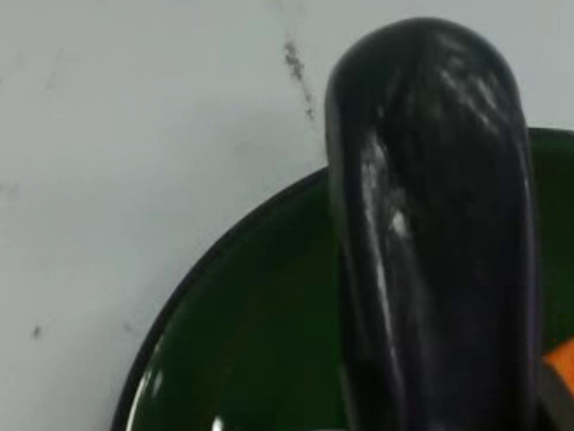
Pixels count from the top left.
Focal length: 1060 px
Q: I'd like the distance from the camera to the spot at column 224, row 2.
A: 16 inches
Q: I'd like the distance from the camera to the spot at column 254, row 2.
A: 16 inches
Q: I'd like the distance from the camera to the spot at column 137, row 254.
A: 14 inches
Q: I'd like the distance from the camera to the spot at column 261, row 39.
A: 15 inches
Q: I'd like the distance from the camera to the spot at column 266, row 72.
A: 15 inches
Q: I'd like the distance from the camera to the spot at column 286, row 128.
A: 15 inches
